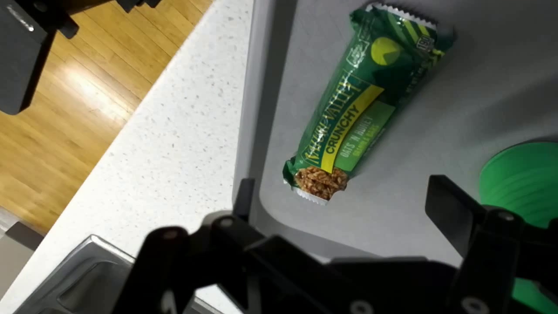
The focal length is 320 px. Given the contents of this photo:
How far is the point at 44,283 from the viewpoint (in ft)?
1.884

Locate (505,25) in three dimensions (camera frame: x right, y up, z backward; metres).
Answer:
(0.111, 0.065, -0.158)

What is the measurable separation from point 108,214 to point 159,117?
191 millimetres

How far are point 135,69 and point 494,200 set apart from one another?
4.984 ft

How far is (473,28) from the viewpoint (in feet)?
0.534

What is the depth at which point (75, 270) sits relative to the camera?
0.503m

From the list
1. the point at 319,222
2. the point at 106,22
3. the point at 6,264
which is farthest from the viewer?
the point at 6,264

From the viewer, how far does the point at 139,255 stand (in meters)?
0.099

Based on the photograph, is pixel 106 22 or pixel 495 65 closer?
pixel 495 65

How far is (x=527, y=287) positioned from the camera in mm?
144

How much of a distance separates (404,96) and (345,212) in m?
0.129

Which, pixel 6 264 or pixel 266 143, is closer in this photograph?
pixel 266 143

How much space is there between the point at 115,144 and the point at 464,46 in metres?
0.281

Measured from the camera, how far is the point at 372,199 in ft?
0.834

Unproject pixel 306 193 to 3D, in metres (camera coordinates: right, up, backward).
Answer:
(0.018, -0.026, -0.228)

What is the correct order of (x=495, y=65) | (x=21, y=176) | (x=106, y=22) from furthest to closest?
1. (x=21, y=176)
2. (x=106, y=22)
3. (x=495, y=65)

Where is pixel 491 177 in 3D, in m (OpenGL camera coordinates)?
(0.133, -0.013, -0.202)

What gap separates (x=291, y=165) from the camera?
0.227 metres

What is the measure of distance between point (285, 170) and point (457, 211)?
4.76 inches

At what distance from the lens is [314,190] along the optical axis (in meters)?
0.225

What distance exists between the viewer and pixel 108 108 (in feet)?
5.325
